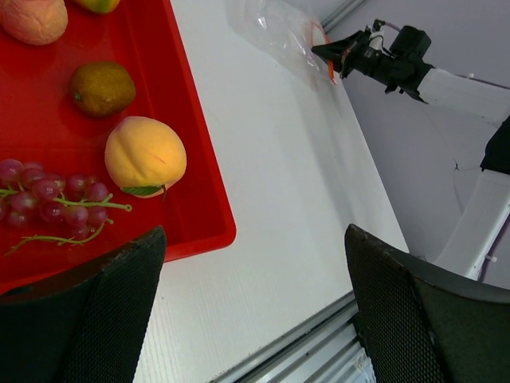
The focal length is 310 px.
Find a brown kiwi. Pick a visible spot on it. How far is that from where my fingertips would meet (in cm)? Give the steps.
Where the fingertips would meet: at (252, 226), depth ~ 14.9 cm
Brown kiwi: at (101, 89), depth ~ 31.8 cm
Forward = object depth - fingertip depth = 31.8 - 14.9 = 16.9 cm
Right of the fingertips ~ -15.7 cm
Down from the fingertips ~ -11.9 cm
Straight-line distance = sqrt(forward**2 + right**2 + down**2) = sqrt(16.9**2 + (-15.7)**2 + (-11.9)**2) = 26.0 cm
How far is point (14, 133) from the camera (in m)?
0.291
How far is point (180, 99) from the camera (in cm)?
36.7
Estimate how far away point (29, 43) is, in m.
0.318
